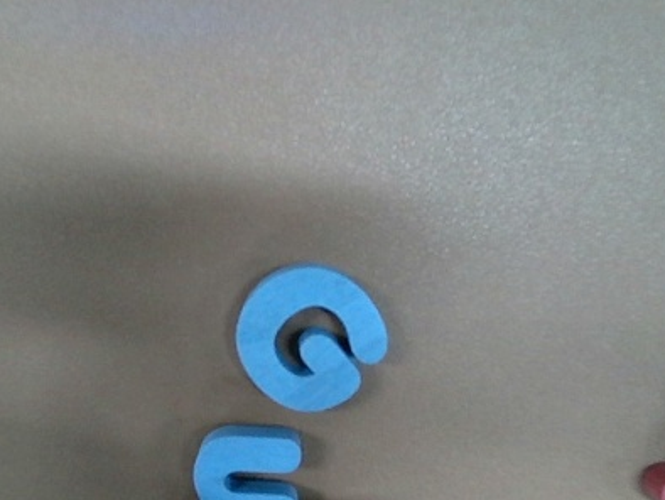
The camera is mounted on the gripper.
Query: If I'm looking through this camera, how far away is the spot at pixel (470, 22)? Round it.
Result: 6 inches
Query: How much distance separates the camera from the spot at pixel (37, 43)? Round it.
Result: 5 inches
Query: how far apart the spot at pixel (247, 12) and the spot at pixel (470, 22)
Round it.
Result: 2 inches
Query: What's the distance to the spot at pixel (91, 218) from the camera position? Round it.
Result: 6 inches
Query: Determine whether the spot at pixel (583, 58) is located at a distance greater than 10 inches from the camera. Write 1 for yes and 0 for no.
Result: 0
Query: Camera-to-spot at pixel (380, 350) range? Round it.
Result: 6 inches
